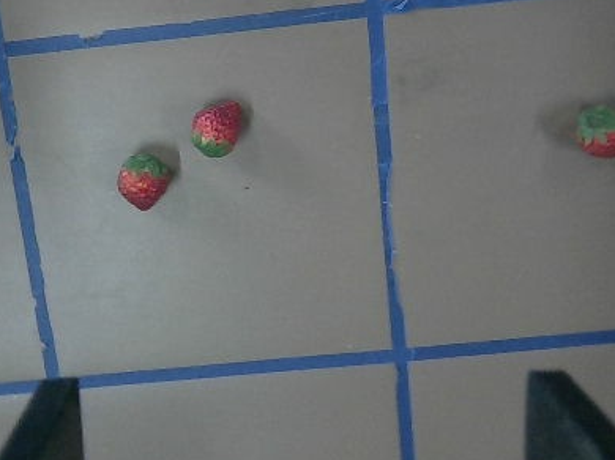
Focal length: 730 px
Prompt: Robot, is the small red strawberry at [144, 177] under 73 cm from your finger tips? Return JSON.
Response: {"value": true}

